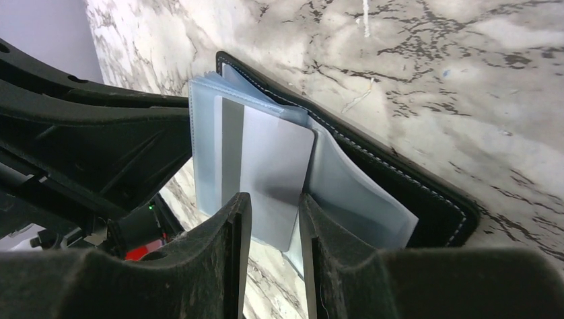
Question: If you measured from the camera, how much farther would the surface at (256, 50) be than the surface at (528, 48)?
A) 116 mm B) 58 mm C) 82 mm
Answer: C) 82 mm

